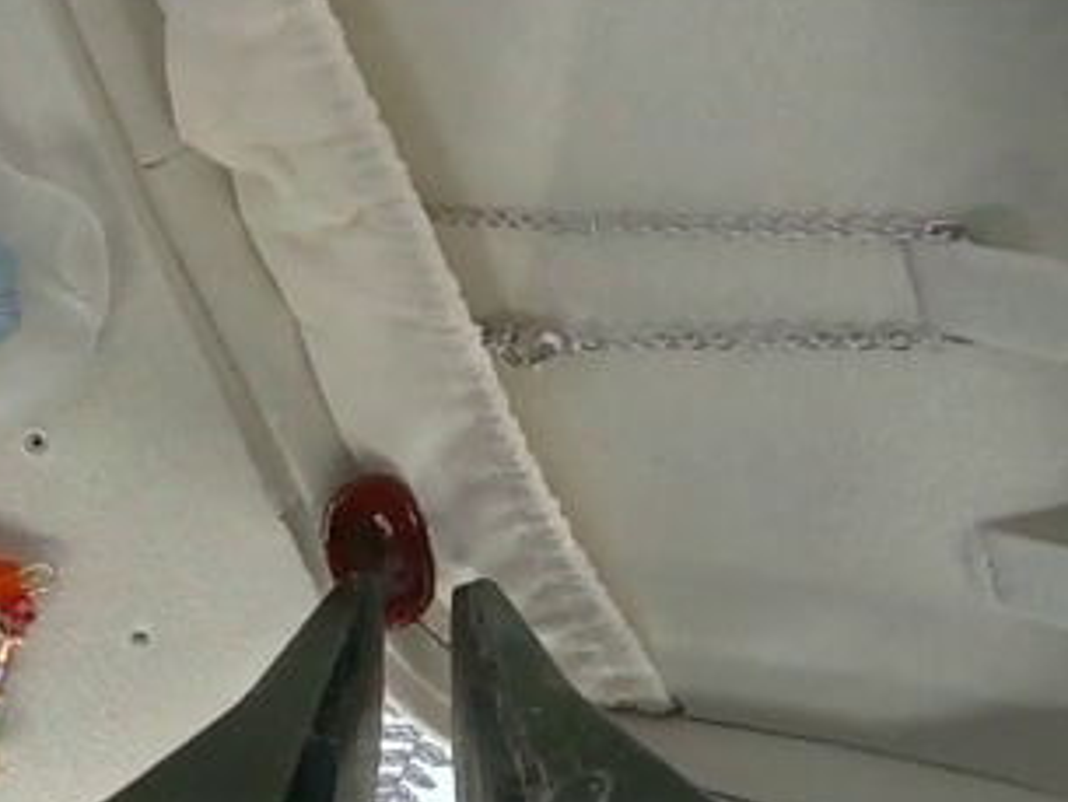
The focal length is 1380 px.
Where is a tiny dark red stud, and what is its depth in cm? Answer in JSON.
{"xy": [369, 534], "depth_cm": 15.6}
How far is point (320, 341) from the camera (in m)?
0.151
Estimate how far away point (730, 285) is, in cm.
11.0
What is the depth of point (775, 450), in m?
0.117
